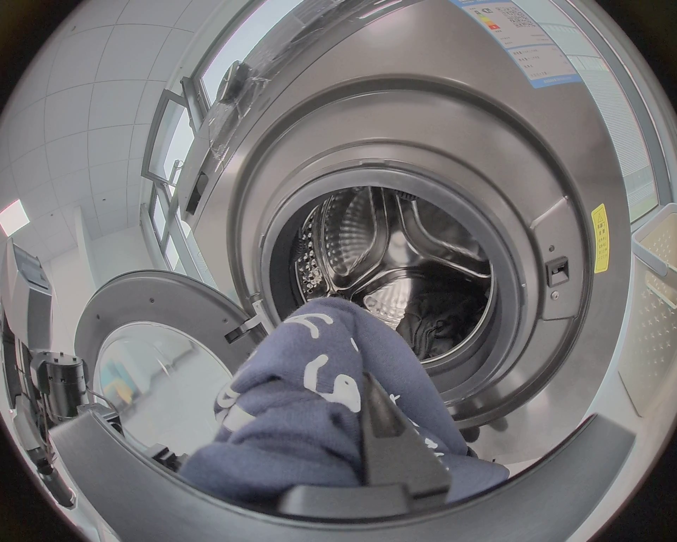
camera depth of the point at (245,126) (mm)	165
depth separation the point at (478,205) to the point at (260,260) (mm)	140
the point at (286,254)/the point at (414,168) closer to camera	point at (414,168)
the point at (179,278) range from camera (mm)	248
